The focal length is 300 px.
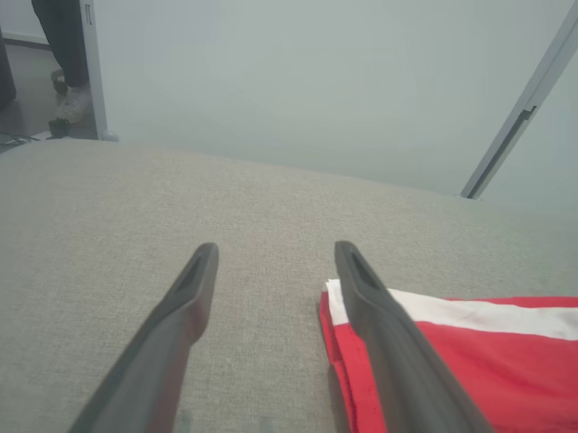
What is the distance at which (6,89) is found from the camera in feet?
4.539

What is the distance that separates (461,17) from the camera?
2.064ft

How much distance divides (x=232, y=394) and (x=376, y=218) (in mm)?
270

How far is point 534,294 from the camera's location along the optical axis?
311mm

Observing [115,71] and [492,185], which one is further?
[492,185]

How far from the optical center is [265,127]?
0.748 m

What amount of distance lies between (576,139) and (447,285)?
0.846 metres

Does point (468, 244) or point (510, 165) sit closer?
point (468, 244)

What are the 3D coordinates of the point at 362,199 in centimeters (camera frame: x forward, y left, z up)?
(42.2, -10.4, 2.4)

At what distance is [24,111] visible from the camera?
1413 millimetres

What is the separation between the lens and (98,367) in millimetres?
173

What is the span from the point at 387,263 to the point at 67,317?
0.276m

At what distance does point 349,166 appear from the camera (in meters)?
0.819

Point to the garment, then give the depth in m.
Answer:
(499, 361), 0.198 m

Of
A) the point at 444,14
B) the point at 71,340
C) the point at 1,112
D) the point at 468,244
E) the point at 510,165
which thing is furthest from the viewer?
the point at 1,112

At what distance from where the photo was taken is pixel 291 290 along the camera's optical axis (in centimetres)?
24.9

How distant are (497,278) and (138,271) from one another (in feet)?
1.185

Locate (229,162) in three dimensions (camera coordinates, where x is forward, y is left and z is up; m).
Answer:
(0.450, 0.090, 0.081)
